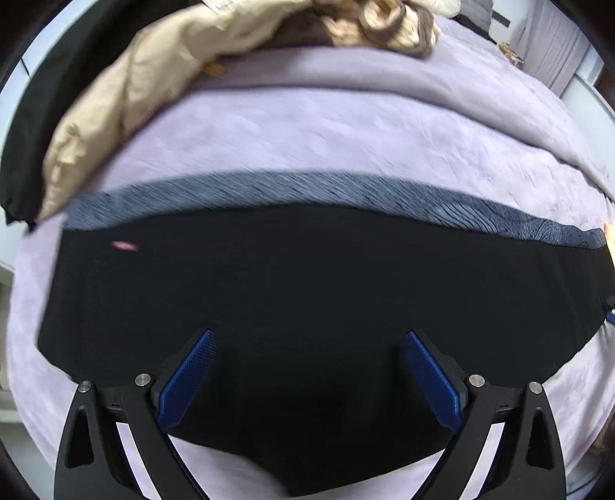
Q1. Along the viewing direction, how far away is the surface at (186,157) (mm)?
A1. about 175mm

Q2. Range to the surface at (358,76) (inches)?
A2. about 8.7in

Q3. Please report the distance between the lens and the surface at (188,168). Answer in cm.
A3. about 17.1cm

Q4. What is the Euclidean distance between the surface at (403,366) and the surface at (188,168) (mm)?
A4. about 215mm

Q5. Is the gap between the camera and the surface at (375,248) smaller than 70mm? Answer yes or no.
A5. no

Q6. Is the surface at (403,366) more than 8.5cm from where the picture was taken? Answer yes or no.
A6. yes

